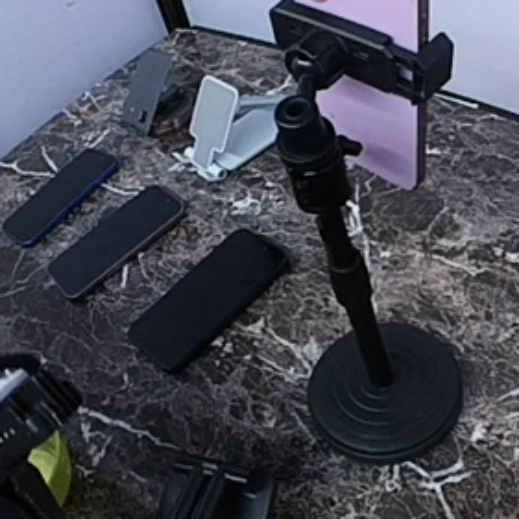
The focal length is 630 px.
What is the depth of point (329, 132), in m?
0.272
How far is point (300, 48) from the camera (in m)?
0.261
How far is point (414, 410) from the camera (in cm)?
42.9
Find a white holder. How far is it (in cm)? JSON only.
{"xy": [237, 132], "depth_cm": 66.8}
